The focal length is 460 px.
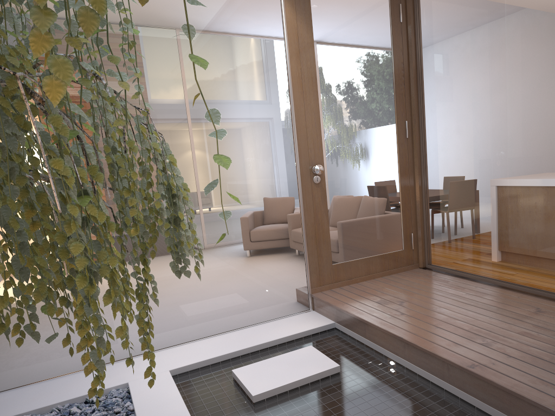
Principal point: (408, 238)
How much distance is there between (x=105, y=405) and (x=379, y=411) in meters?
1.48

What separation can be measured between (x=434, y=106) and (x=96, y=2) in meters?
3.56

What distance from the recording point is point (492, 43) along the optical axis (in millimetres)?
3222

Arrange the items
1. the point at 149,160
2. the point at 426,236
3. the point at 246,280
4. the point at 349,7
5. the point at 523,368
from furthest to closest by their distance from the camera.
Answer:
the point at 426,236 → the point at 349,7 → the point at 246,280 → the point at 523,368 → the point at 149,160

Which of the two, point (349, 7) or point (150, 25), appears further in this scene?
point (349, 7)

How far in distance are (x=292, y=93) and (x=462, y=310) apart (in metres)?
2.00

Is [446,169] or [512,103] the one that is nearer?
[512,103]

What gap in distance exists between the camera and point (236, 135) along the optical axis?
317cm

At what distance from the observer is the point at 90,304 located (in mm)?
711

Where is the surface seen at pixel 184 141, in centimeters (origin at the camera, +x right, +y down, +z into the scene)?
(-146, -64, 299)

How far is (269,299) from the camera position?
3.44m

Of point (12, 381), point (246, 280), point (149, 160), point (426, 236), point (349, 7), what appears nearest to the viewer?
point (149, 160)

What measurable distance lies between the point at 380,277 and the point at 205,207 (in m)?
1.55

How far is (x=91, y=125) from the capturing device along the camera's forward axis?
3.52 ft

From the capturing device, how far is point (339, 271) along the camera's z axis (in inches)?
148

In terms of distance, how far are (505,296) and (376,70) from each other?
211 cm

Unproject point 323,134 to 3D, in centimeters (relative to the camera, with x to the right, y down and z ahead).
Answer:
(-65, -82, 355)

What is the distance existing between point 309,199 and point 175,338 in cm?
134

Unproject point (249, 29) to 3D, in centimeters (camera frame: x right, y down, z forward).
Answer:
(-111, -144, 314)

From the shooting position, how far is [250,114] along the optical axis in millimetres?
3209

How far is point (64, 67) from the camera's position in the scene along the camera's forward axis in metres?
0.39

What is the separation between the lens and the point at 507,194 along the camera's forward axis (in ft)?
10.9

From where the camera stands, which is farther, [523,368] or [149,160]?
[523,368]
